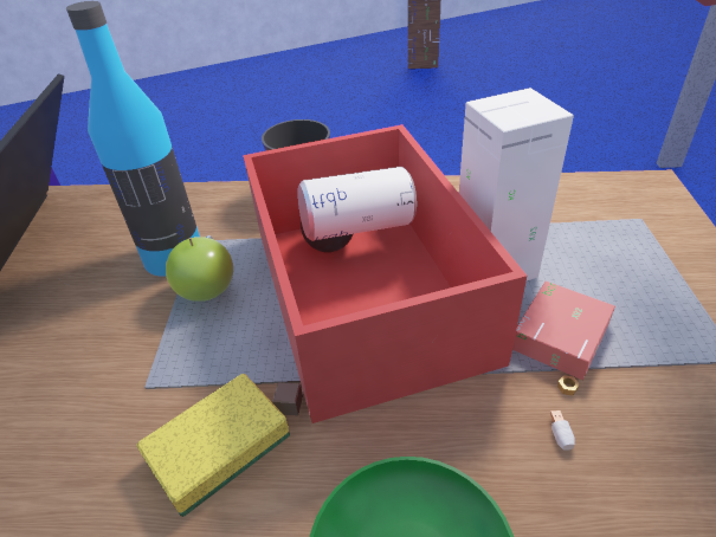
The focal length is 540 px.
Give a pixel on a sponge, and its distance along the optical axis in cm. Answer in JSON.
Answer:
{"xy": [213, 442], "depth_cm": 46.0}

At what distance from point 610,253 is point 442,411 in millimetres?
309

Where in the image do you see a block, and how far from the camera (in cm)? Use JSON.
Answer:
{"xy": [288, 398], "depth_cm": 49.7}

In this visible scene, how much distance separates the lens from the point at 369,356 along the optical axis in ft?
1.511

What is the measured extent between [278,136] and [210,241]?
20.9 cm

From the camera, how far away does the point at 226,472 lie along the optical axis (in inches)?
17.77

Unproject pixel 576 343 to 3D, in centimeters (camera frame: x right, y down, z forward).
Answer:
(20.8, 7.1, 51.4)

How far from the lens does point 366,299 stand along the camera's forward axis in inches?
24.02

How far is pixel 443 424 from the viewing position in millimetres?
493

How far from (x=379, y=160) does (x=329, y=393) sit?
12.95 inches

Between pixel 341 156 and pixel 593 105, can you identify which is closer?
pixel 341 156

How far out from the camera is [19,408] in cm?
53.2

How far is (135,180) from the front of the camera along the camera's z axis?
575mm

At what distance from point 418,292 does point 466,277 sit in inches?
2.76

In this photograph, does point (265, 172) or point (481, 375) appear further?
point (265, 172)

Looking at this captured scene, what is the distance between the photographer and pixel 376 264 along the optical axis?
65.5 centimetres

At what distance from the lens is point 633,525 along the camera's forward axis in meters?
0.417

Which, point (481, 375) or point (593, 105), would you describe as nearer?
point (481, 375)

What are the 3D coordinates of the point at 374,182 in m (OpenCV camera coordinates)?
(0.018, -0.093, 0.582)

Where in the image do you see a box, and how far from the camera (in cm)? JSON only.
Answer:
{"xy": [515, 169], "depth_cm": 51.0}

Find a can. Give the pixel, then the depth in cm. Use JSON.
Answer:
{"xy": [356, 202], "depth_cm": 57.3}
